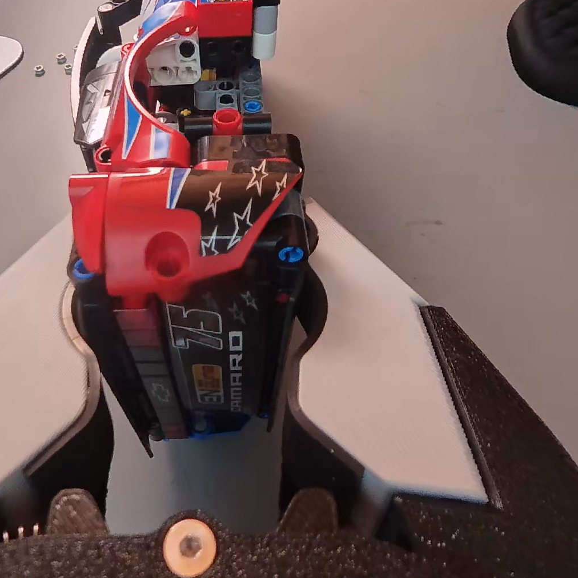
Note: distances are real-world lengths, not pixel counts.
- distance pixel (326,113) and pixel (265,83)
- 54 millimeters.
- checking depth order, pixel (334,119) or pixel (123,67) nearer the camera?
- Pixel (123,67).
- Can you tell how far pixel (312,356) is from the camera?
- 85 millimeters.
